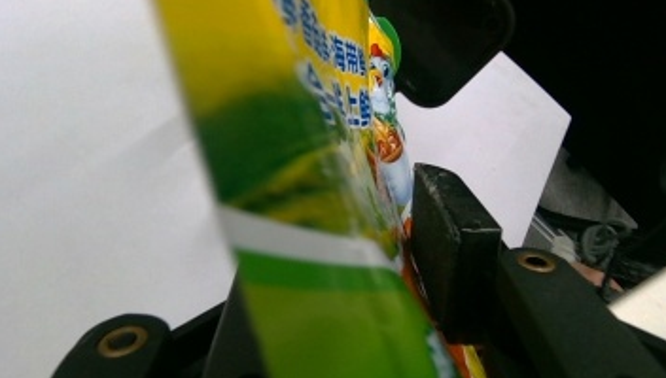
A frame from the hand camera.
(1) Would the point at (123, 33) be farther from the viewpoint than the point at (2, 72)? (Y/N)
Solution: Y
(2) What's the camera depth reading for the point at (82, 331) in centimeters?
Solution: 20.6 cm
(3) How far into the scene is the point at (48, 21), counting from the camera in centimeters?
Solution: 26.9 cm
